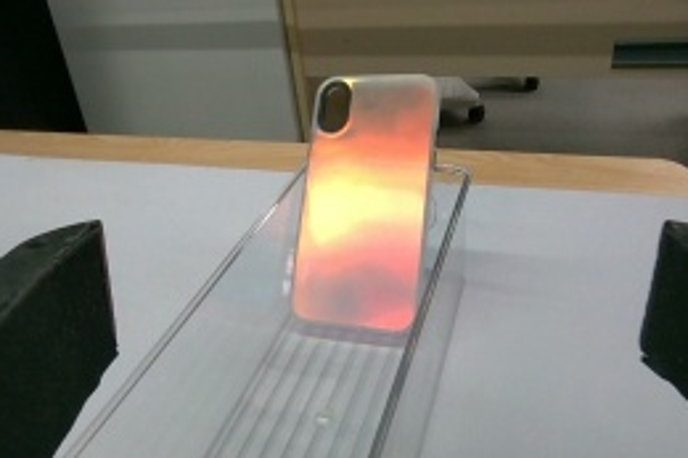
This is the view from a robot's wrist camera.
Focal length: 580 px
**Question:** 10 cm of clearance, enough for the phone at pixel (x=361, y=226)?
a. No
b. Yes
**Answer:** b.

